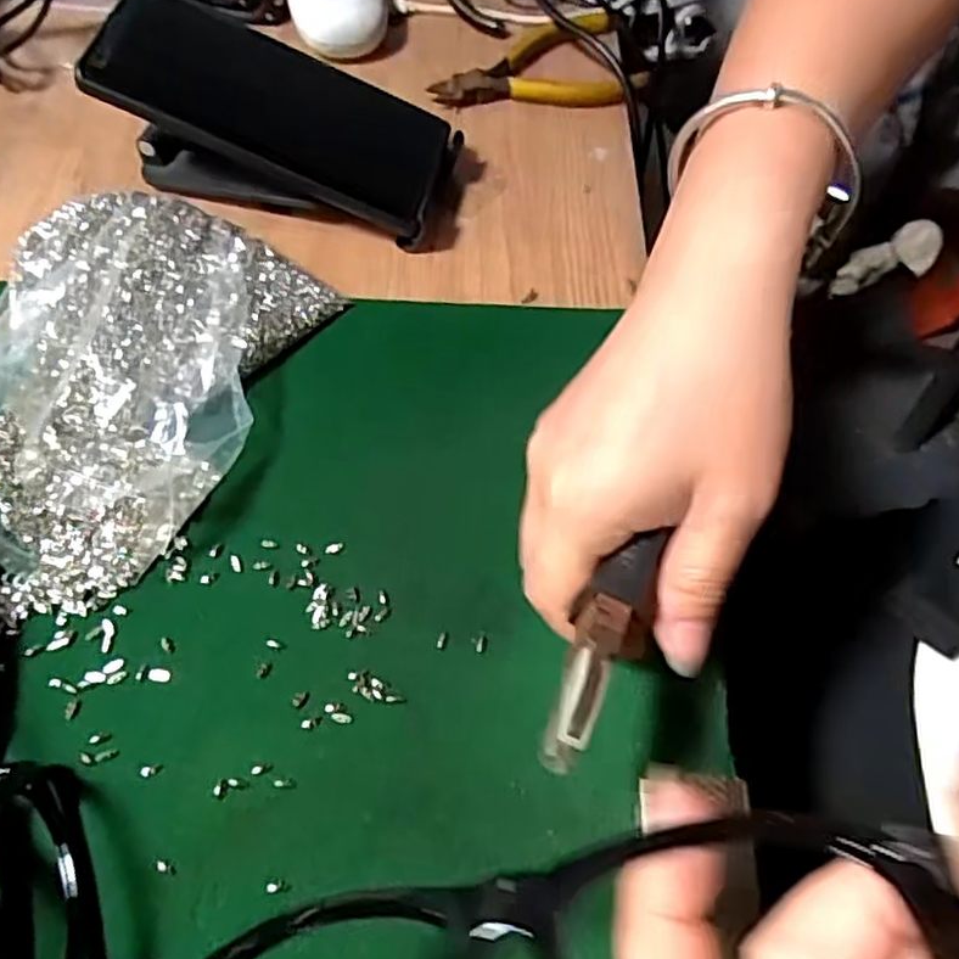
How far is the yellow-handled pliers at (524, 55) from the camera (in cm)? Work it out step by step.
Edge pixels: (442, 106), (616, 79)
Real size across the view ≈ 9.9 cm
Size in the image = √((616 − 442)² + (106 − 79)²) = 176 px
Focal length ≈ 800 px
Distance from the camera = focal length × real size ÷ size in the image = 800 × 9.9 ÷ 176 = 45.0 cm
